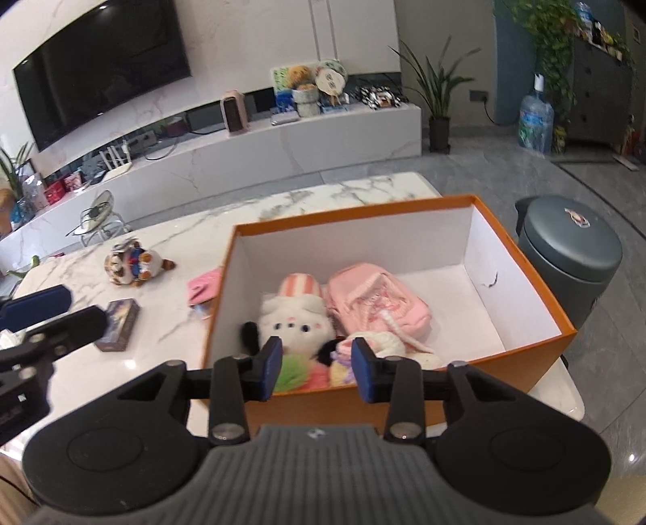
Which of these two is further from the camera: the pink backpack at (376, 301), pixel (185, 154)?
pixel (185, 154)
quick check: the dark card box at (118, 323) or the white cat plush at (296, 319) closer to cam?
white cat plush
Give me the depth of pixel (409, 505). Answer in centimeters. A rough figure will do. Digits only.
4
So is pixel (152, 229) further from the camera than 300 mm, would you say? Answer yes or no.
yes
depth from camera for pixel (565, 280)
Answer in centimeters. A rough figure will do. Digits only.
41
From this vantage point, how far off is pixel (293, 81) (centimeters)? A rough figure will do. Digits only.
138
